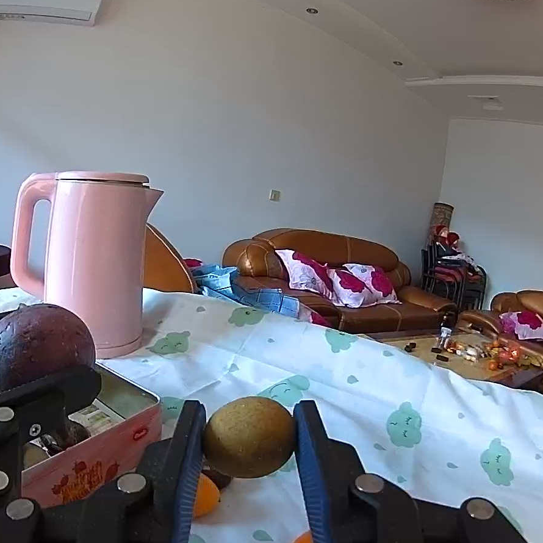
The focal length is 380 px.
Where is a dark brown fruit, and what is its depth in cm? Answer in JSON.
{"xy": [36, 341], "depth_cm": 12.6}
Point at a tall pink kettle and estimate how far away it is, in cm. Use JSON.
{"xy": [97, 226], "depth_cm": 40.7}
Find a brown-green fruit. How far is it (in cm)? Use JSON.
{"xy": [249, 438], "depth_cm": 10.5}
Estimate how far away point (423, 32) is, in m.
2.305
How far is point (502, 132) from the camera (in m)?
3.346
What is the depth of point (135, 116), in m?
2.249
